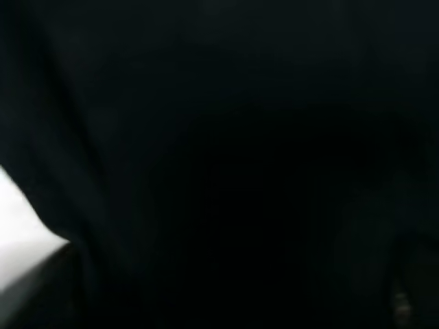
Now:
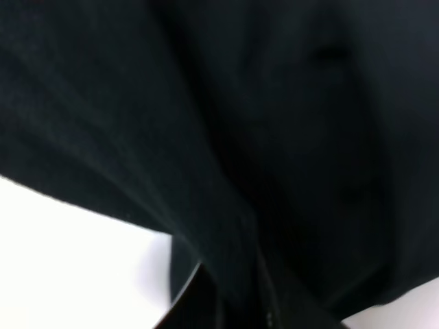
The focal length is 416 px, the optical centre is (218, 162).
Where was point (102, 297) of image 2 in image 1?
out of view
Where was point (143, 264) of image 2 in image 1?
out of view
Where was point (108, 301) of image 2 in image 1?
out of view
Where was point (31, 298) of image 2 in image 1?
out of view
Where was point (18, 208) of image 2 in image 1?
out of view
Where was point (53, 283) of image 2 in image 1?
out of view
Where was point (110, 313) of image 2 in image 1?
out of view
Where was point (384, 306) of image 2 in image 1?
out of view
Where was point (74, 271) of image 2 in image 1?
out of view
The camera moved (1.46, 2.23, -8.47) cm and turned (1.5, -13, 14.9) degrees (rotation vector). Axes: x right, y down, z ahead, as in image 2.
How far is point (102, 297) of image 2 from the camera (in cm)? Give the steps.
In image 1: out of view, so can't triangulate
Depth by eye ≈ 20.2 cm
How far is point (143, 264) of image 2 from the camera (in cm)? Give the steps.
In image 1: out of view, so can't triangulate
Depth by eye ≈ 20.4 cm
